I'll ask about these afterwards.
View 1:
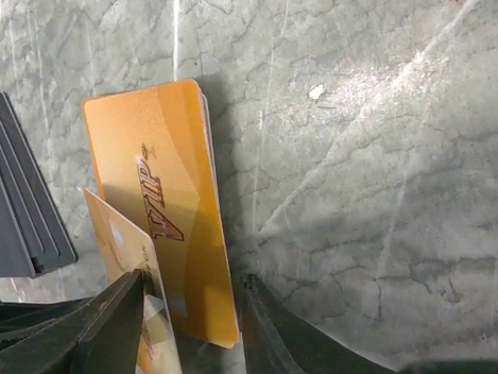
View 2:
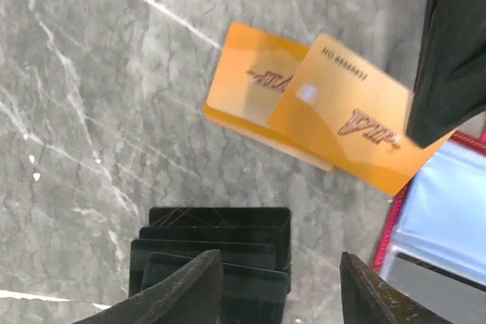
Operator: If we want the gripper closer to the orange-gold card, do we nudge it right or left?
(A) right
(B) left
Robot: (A) right
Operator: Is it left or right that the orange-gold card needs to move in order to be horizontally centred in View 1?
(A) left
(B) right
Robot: (B) right
